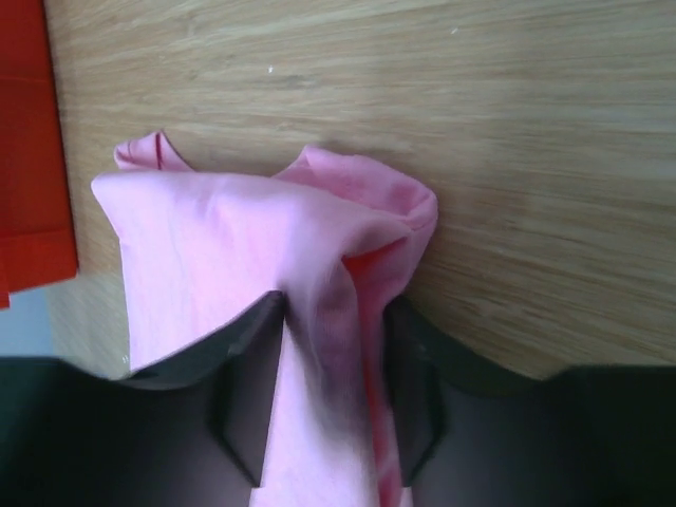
**distance from the surface at column 580, row 314 to the pink cloth at column 264, row 243? Give it in inches.**
3.9 inches

**The surface at column 522, row 88 and the surface at column 311, row 351: which one is nearer to the camera?**
The surface at column 522, row 88

**Out of the surface at column 371, row 337 and the surface at column 306, row 448, which one is the farther away?**
The surface at column 306, row 448

**The surface at column 416, row 352 is how far from the surface at column 371, row 337? Give it in inches.**
1.5 inches

